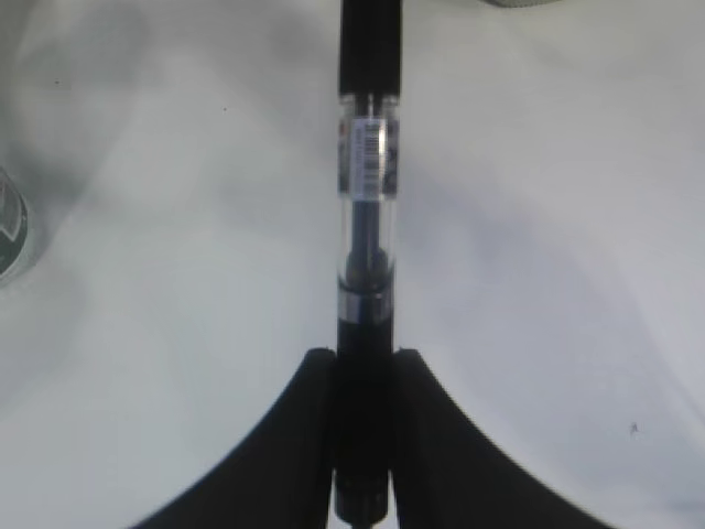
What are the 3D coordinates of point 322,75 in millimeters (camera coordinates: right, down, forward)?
(-20, -110, 348)

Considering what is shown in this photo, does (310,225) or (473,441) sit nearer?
(473,441)

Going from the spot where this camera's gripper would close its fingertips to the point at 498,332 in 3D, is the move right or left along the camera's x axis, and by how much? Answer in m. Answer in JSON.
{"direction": "right", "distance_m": 0.089}

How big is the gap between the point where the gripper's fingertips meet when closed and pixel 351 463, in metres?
0.019

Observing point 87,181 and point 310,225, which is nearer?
point 87,181

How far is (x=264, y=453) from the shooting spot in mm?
78

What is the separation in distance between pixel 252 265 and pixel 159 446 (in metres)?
0.102

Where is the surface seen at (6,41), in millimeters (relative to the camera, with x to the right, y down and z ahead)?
(-183, -108, 287)

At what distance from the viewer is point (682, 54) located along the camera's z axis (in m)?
0.474

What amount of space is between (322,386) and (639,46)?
0.475 meters

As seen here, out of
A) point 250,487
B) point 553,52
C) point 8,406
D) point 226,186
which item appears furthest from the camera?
point 553,52

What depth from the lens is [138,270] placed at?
0.281 meters

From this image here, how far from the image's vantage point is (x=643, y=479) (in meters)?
0.349

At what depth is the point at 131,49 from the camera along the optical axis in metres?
0.309

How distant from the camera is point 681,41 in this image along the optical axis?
478 mm

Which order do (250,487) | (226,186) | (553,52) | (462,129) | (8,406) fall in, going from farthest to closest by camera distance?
(553,52) > (462,129) > (226,186) > (8,406) > (250,487)

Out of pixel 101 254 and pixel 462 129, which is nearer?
pixel 101 254

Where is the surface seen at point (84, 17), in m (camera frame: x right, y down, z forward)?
(-0.150, -0.128, 0.304)

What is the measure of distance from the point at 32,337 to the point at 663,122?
0.467 meters

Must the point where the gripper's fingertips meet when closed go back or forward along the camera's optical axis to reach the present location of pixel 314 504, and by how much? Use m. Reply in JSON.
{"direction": "back", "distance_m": 0.044}

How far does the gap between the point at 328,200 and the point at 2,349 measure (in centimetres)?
18.2

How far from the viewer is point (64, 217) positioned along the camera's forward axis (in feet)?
0.905

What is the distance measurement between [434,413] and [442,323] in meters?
0.246

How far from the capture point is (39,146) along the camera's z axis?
0.280 meters

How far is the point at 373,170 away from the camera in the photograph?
0.320 ft

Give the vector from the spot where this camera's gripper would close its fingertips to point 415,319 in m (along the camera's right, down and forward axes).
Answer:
(0.036, 0.012, 0.206)

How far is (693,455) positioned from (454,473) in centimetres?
38.1
